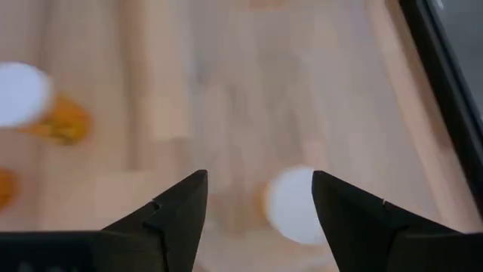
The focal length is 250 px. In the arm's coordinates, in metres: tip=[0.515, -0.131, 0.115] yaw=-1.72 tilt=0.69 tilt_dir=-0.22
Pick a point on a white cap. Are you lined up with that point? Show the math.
White cap: pixel (26, 85)
Going straight down, the gripper lands at: (243, 200)
Gap right in the picture ≈ -0.151 m
Gap up in the picture ≈ 0.067 m
Picture right, in the arm's axes = (cos(yaw), sin(yaw)) = (cos(-1.72), sin(-1.72)) = (-0.149, -0.989)
Picture up, in the arm's axes = (-sin(yaw), cos(yaw)) = (0.989, -0.149)
Move = gap right × picture right + gap up × picture up = -0.151 × (-0.149, -0.989) + 0.067 × (0.989, -0.149) = (0.089, 0.139) m
New position = tip + move = (0.515, -0.131) + (0.089, 0.139) = (0.604, 0.008) m
Length of the move = √(0.089² + 0.139²) = 0.165 m
Lined up (within 0.02 m)? 0.165 ≥ 0.02, so no
